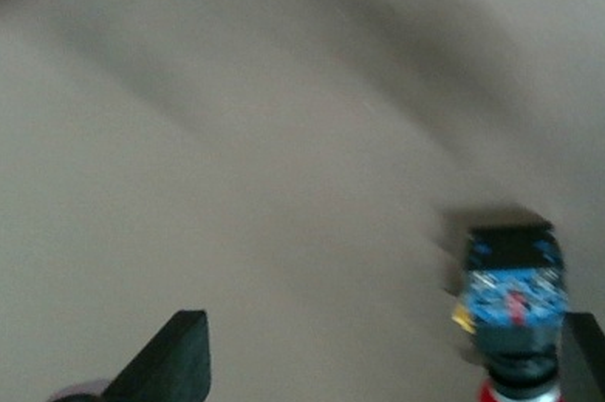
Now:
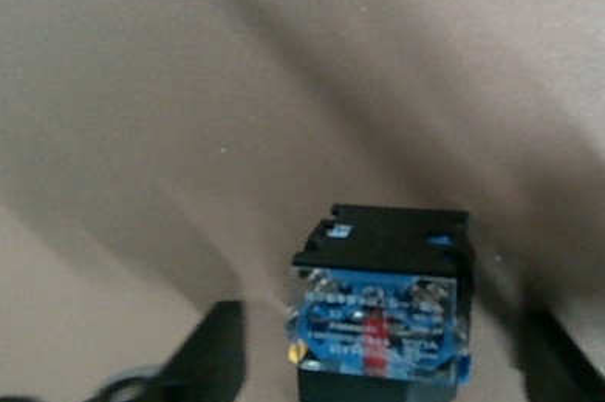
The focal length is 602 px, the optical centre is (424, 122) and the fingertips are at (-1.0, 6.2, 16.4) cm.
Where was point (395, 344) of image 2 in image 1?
[527, 307]
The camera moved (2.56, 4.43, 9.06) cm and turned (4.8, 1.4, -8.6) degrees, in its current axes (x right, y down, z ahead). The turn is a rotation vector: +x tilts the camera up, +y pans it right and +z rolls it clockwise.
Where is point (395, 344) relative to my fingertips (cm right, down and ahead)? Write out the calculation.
Match in image 1: (527, 307)
Lens distortion: small
Without the rotation = (527, 307) rotated by (-4.8, -1.4, 8.6) degrees = (482, 376)
Disparity in x = 482 - 395 = 87 px
Pixels from centre = 482 - 424 = 58 px
Depth = (focal length * move right - pixels from centre * move ahead) / disparity = (602 * 2.56 - 58 * 9.06) / 87 = (1541.12 - 525.48) / 87 = 1015.64 / 87 = 11.7 cm
Right of the camera = (x - centre x) * depth / focal length = (395 - 424) * 11.7 / 602 = -0.6 cm
Down from the camera = (y - centre y) * depth / focal length = (344 - 122) * 11.7 / 602 = 4.3 cm
From the fingertips = (right, down, depth) - fingertips = (-0.6, 4.3, 11.7) - (-1.0, 6.2, 16.4) = (0.4, -1.9, -4.7) cm
If I closed now, would that point be between the fingertips? no
